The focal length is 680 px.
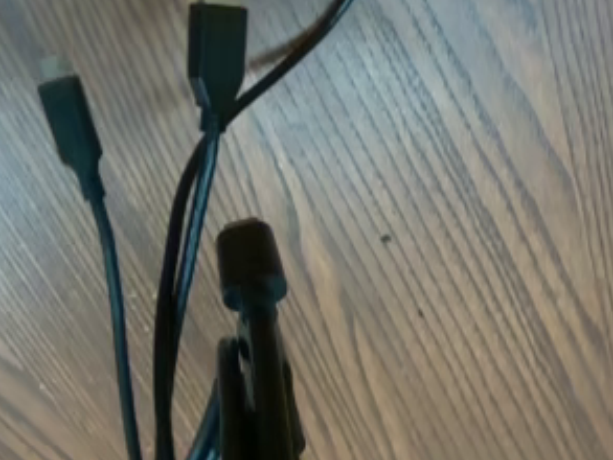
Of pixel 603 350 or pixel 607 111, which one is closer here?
pixel 607 111

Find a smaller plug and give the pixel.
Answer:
(70, 120)

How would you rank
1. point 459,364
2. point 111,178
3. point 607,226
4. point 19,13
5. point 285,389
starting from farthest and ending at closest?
point 459,364, point 607,226, point 111,178, point 19,13, point 285,389

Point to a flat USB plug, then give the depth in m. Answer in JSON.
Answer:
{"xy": [214, 36], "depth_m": 0.272}

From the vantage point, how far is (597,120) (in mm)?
321

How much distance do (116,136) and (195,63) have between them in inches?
1.93

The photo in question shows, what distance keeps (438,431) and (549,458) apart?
3.07 inches

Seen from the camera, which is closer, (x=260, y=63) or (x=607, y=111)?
(x=260, y=63)

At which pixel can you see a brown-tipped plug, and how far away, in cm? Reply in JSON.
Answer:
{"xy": [247, 268], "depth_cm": 12.5}

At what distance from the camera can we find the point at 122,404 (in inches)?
13.77

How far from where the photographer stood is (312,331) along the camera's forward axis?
34.6cm

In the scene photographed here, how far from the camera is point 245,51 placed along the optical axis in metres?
0.285

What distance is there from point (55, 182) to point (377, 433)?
22.1 cm

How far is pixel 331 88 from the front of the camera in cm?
29.8

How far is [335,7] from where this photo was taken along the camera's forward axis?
0.284 meters

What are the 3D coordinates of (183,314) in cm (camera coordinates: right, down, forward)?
(-5.9, 4.1, 32.2)

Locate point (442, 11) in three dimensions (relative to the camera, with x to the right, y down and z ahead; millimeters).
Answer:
(56, -90, 291)

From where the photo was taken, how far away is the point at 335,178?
1.033ft

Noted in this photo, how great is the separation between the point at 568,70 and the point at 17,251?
26.0cm

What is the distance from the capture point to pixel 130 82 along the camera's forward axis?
0.284m
